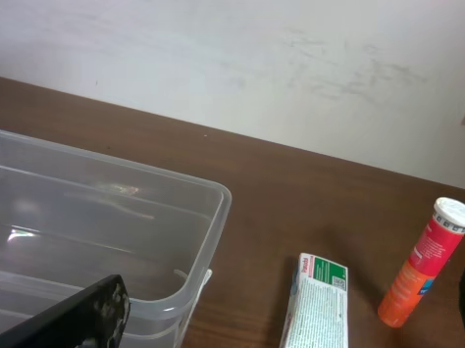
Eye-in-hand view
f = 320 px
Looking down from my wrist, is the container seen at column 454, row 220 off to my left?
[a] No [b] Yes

[a] No

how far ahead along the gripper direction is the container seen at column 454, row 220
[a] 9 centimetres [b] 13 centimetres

[b] 13 centimetres

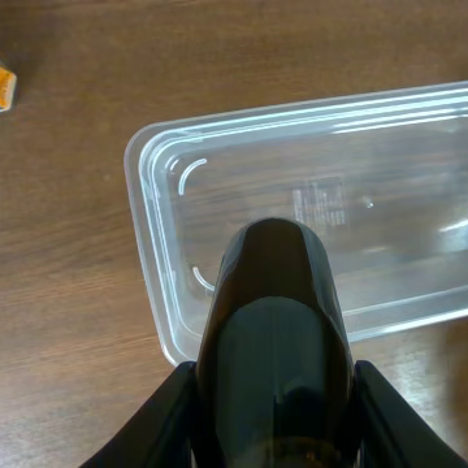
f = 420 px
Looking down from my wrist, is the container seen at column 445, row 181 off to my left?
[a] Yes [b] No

[b] No

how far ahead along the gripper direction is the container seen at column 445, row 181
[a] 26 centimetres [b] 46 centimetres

[a] 26 centimetres

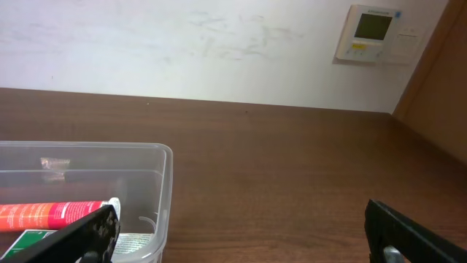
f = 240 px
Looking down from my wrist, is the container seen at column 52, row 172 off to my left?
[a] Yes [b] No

[a] Yes

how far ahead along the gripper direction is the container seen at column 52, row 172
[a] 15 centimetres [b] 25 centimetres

[a] 15 centimetres

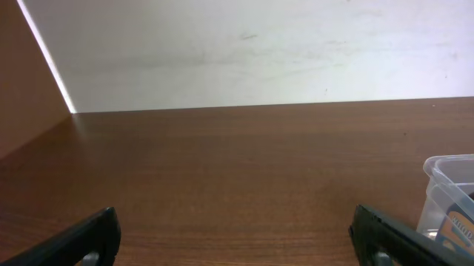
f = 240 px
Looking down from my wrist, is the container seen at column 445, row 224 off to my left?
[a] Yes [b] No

[b] No

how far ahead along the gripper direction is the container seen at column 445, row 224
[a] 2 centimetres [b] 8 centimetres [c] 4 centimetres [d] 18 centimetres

[b] 8 centimetres

